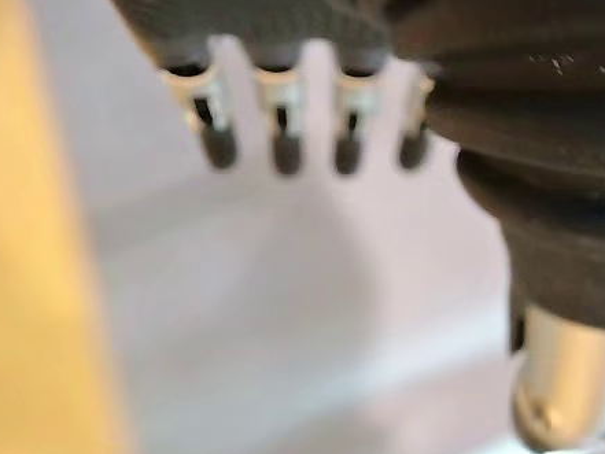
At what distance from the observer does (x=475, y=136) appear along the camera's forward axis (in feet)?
0.23

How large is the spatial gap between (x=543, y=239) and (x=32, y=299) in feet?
0.94

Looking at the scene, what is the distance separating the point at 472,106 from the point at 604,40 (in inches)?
0.72

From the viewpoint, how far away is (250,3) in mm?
94

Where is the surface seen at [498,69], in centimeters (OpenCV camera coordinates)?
(2.9, -2.3, 6.3)

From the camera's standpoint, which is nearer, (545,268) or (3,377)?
(545,268)

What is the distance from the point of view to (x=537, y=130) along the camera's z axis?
6.1 centimetres

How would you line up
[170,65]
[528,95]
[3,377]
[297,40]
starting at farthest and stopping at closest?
[3,377] → [170,65] → [297,40] → [528,95]

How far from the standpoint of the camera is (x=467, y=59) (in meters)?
0.07

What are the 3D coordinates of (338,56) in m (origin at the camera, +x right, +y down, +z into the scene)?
(0.011, -0.050, 0.128)

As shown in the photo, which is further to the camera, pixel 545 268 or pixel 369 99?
pixel 369 99

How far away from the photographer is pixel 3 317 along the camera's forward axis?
0.23 metres

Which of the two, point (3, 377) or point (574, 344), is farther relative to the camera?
point (3, 377)

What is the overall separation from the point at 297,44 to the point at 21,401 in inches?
8.96

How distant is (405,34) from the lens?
7.1 cm

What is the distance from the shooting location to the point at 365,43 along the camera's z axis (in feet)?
0.37

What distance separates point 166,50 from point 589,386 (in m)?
0.13

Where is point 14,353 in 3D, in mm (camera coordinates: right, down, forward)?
(-158, 70, 224)

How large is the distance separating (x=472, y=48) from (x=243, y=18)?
0.06 metres

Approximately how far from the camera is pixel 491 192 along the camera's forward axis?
0.08 metres

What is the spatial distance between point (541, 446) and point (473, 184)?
77 millimetres

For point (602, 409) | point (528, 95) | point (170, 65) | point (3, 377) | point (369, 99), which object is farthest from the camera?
point (3, 377)

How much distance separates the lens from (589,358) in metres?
0.08
